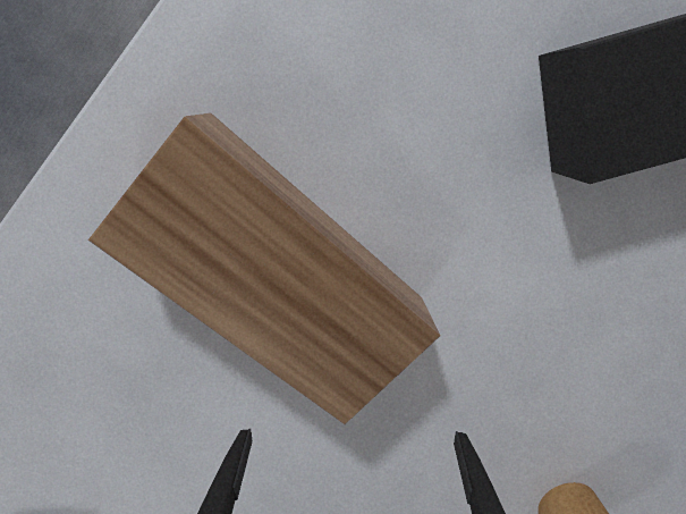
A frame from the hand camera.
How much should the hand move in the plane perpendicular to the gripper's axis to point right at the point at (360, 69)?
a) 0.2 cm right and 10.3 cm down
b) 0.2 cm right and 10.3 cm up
b

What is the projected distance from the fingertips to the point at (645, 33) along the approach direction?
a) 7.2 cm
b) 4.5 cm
a

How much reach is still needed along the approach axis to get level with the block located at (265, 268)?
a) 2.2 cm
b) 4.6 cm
b

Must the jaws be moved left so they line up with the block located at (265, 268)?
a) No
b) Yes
b

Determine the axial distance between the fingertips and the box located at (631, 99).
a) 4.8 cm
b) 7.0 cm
b

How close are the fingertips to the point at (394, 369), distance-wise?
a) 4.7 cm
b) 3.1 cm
a

